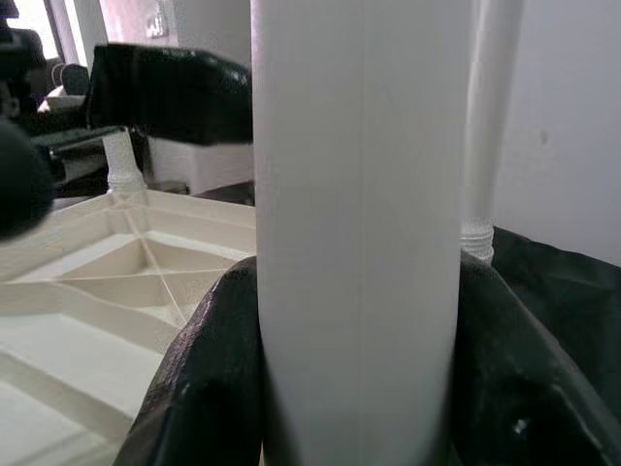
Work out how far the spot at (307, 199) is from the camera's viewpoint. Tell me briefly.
Somewhere near 2.3 inches.

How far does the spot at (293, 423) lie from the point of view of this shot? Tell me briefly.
Somewhere near 2.4 inches.

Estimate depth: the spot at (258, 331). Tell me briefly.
2.6 inches from the camera.

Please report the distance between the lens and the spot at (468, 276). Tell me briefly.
The spot at (468, 276) sits about 2.7 inches away.

